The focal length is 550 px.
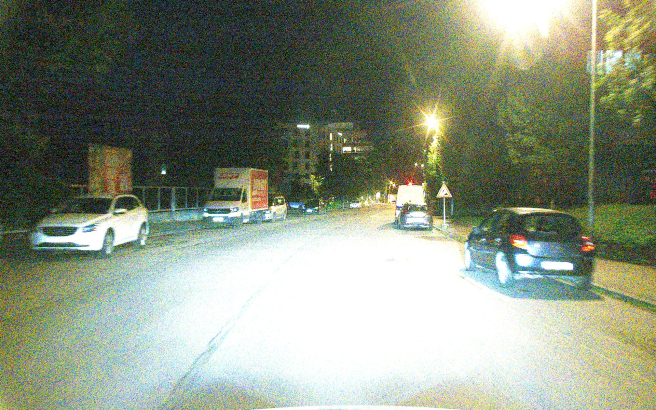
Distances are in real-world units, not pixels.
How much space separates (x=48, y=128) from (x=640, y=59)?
28.2 m

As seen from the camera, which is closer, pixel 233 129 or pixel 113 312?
pixel 113 312

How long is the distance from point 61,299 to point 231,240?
503 inches

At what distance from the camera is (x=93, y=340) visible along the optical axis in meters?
6.14

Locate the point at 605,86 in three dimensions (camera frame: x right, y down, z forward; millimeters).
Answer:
(8327, -3341, 16868)

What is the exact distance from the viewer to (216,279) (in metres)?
11.0

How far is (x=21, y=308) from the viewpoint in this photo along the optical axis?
26.4 feet

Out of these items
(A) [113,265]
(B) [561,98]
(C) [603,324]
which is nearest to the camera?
(C) [603,324]

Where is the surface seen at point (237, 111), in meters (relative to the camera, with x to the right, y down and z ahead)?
(-6.76, -6.10, 39.13)

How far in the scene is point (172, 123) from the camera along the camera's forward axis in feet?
135

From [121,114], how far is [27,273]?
92.1ft

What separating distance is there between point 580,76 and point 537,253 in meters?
16.7

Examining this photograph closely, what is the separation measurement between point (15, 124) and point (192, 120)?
2177 centimetres

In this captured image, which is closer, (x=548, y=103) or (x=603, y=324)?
(x=603, y=324)

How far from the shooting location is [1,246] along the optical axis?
15673 mm

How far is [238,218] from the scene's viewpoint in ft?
95.6

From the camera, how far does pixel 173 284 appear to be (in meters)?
10.3

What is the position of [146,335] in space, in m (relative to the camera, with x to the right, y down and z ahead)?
(-2.18, 1.48, 6.43)

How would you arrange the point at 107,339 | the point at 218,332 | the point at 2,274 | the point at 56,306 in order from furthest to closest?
the point at 2,274
the point at 56,306
the point at 218,332
the point at 107,339

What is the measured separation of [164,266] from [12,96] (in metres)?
6.71

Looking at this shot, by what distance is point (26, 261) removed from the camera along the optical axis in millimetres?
13937

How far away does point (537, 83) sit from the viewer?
25.8m

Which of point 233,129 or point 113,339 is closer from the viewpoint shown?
point 113,339
